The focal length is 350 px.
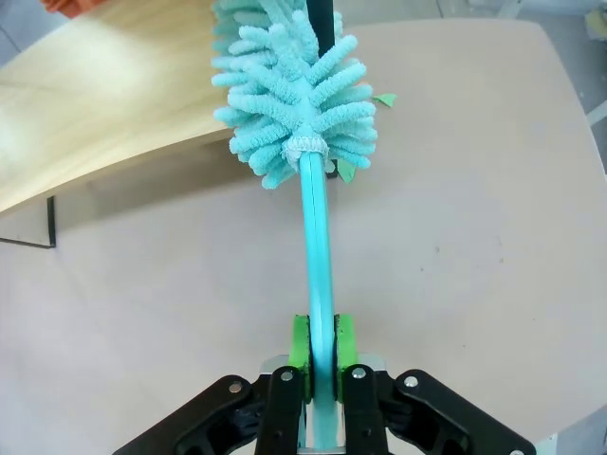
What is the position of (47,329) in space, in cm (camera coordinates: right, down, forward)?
(-38.9, 14.7, 43.8)

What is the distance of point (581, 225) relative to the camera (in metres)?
0.311

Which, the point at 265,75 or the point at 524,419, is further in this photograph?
the point at 524,419

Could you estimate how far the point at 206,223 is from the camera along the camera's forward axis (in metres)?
0.404

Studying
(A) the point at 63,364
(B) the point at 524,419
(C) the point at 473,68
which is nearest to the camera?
(B) the point at 524,419

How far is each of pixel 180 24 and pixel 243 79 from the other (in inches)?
6.68

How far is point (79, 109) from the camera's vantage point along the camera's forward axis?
26.8cm

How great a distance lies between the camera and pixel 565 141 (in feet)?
1.060

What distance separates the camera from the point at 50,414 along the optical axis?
42.4 cm

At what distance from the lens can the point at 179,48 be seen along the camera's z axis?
25.0cm

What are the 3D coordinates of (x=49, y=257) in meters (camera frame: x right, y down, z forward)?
(-0.383, 0.032, 0.450)

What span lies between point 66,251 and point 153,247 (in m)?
0.166

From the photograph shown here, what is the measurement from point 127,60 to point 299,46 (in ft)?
0.672

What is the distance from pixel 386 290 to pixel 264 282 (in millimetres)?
134

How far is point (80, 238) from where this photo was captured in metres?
0.441

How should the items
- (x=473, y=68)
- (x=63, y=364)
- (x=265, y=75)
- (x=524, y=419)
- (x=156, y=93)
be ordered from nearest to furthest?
(x=265, y=75) → (x=156, y=93) → (x=524, y=419) → (x=473, y=68) → (x=63, y=364)

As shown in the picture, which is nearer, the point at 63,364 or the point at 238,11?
the point at 238,11

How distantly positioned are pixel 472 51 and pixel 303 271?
354 millimetres

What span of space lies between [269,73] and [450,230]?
27.8cm

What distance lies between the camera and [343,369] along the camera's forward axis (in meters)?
0.106

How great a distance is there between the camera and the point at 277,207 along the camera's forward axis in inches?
15.26

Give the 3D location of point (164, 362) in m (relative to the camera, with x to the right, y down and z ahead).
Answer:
(-0.162, 0.158, 0.395)

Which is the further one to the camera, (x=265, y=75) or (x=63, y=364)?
(x=63, y=364)
